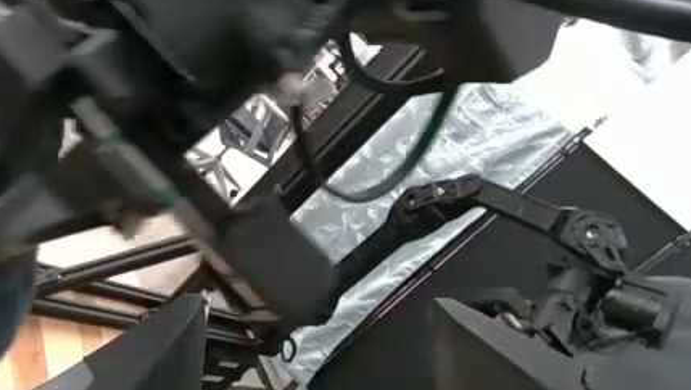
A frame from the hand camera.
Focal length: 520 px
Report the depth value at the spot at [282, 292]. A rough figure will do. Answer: around 6 inches
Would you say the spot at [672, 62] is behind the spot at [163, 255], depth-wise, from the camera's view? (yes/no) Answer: yes
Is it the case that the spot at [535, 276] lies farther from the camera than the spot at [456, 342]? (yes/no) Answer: yes
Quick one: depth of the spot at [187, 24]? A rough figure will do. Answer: around 5 inches
